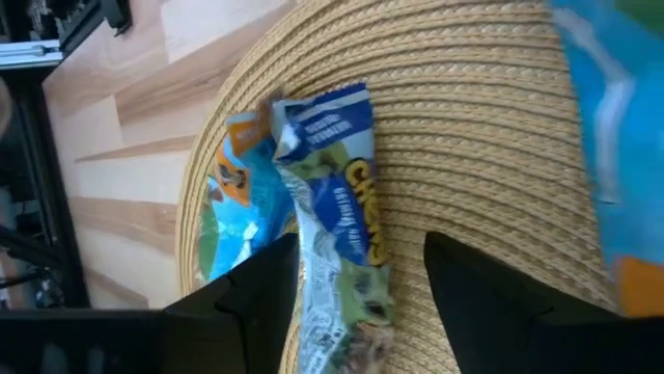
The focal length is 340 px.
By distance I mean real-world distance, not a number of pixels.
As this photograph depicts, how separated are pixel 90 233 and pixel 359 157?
0.447 meters

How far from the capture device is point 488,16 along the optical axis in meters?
0.089

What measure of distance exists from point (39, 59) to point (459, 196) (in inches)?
18.47

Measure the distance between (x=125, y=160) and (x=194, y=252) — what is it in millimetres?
130

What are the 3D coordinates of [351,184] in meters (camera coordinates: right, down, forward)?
(0.005, -0.002, 0.100)

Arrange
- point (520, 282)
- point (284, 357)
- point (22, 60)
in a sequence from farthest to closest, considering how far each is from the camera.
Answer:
point (22, 60), point (284, 357), point (520, 282)

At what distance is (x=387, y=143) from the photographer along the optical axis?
115 mm

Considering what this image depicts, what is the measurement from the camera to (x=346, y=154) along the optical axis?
100mm

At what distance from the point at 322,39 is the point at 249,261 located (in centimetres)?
8.7

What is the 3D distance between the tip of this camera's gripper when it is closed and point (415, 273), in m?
0.021

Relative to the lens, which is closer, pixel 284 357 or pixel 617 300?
pixel 617 300

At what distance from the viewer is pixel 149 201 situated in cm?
27.3

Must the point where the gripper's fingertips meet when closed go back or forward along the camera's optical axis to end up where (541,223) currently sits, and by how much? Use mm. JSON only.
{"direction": "back", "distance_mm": 21}

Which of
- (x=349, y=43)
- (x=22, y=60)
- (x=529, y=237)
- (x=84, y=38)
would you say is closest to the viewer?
(x=529, y=237)

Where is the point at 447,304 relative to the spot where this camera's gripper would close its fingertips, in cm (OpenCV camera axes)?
(2.0, 1.1, -2.0)

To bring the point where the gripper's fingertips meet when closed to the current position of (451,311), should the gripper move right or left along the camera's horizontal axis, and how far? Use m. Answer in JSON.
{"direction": "right", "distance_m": 0.020}

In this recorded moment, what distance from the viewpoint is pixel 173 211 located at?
0.246 m

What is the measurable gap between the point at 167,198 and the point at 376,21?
205 millimetres

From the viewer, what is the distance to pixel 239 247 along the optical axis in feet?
0.439

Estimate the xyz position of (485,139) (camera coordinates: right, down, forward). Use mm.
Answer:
(42, -14, 94)

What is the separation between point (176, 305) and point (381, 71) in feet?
0.298

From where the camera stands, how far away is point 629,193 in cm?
7.0

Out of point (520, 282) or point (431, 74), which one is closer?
point (520, 282)

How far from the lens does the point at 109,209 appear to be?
1.148 feet

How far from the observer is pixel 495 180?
0.310 ft

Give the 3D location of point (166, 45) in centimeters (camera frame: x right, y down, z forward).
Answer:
(-10.5, -9.1, 20.9)

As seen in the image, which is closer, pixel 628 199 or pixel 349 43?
pixel 628 199
